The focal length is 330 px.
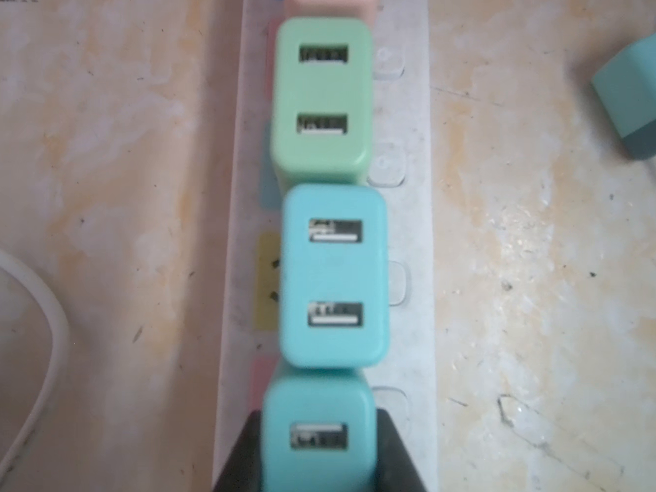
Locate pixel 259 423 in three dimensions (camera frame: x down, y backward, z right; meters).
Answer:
(0.043, -0.086, -0.018)

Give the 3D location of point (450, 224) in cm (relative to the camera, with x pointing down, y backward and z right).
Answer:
(-1.0, -15.6, 5.6)

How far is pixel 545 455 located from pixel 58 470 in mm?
207

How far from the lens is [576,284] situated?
0.153 metres

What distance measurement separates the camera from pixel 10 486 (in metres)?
0.139

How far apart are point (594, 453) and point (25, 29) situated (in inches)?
12.95

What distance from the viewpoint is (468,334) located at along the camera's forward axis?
5.90 inches

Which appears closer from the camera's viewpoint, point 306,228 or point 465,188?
point 306,228

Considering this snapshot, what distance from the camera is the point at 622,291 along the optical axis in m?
0.153

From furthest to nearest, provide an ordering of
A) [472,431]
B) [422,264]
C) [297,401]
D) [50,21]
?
1. [50,21]
2. [472,431]
3. [422,264]
4. [297,401]

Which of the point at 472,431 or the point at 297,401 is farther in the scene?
the point at 472,431

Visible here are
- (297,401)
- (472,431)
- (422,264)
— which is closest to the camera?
(297,401)

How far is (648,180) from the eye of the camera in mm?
160

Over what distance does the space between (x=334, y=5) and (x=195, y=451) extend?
162 millimetres

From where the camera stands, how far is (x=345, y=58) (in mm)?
85

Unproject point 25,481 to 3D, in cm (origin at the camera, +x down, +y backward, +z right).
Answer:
(9.4, -14.0, -13.0)

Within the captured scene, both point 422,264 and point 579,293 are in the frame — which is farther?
point 579,293

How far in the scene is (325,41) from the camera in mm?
84

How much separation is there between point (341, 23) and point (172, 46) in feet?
0.408

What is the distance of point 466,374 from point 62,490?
0.179m

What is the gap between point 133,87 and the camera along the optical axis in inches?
6.43

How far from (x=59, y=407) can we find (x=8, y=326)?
4.2cm

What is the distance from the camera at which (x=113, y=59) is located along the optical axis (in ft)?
0.542
